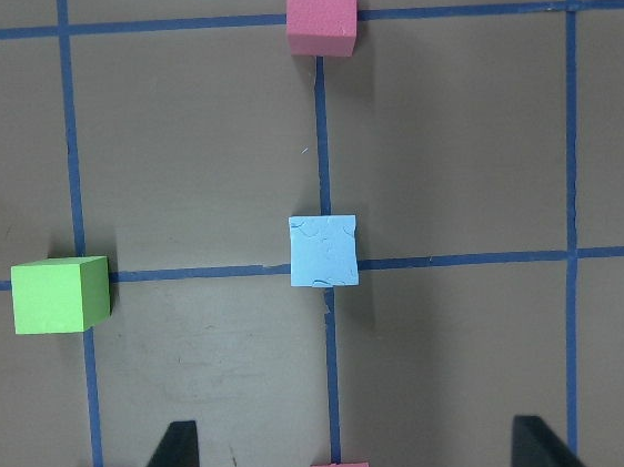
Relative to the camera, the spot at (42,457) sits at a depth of 0.509 m.
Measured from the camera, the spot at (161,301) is 0.501 m away.
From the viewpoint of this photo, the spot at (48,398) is 0.506 m away.
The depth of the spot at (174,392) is 0.506 m.
